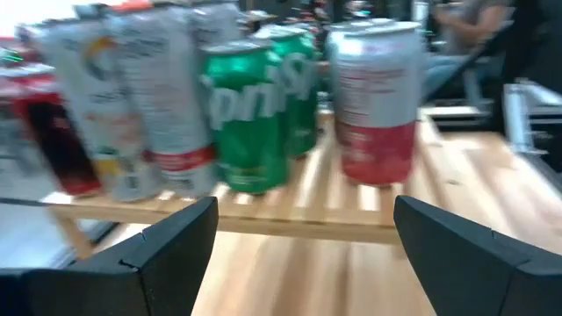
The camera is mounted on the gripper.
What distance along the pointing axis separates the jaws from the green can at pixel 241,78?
4.4 inches along the approach axis.
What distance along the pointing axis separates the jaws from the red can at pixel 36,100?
5.5 inches along the approach axis.
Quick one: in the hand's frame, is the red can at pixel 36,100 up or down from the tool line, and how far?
The up/down offset of the red can at pixel 36,100 from the tool axis, in the gripper's frame, is 0.9 inches up.
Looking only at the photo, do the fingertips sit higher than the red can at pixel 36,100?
No.
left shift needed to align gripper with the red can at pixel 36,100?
yes
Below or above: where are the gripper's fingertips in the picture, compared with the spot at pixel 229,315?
In the picture, the gripper's fingertips are above the spot at pixel 229,315.
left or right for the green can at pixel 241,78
My answer: left.
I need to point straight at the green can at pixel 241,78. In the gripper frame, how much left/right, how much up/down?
It's 1.6 inches left and 1.6 inches up in the gripper's frame.
